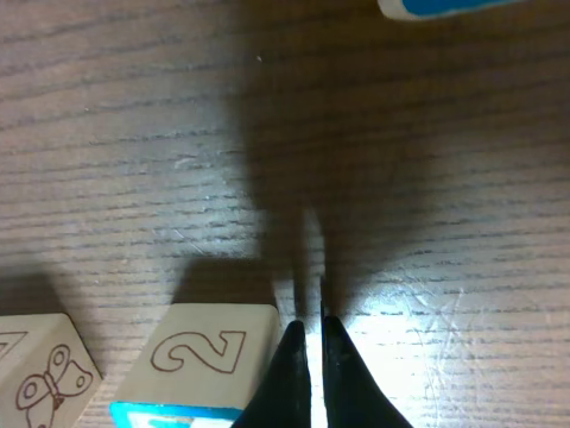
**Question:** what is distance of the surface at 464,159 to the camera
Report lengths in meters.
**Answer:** ~0.075 m

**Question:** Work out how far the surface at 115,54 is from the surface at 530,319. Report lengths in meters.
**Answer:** ~0.109 m

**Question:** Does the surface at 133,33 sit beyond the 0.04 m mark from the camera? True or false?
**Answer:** true

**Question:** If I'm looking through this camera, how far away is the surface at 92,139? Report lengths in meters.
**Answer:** ~0.086 m

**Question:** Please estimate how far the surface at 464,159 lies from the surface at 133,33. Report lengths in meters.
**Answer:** ~0.069 m

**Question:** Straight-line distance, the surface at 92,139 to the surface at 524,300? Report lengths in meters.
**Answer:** ~0.105 m

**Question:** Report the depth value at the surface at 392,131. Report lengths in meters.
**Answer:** ~0.075 m

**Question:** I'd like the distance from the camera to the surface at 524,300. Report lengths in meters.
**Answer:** ~0.088 m

